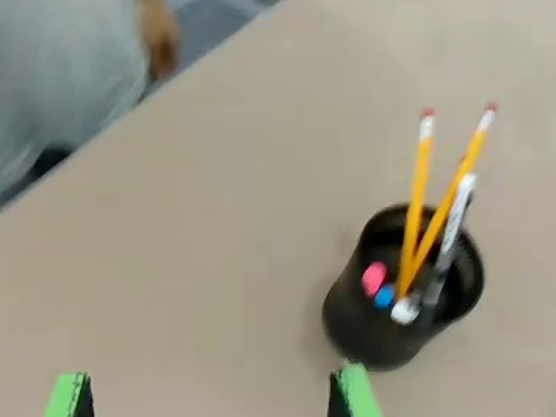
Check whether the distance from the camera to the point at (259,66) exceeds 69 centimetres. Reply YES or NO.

NO

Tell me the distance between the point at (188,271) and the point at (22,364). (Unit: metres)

That's roughly 0.138 metres.

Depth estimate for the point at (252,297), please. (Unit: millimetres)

408 millimetres.

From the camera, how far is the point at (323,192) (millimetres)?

Approximately 464 millimetres.

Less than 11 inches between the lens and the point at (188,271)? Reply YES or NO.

NO

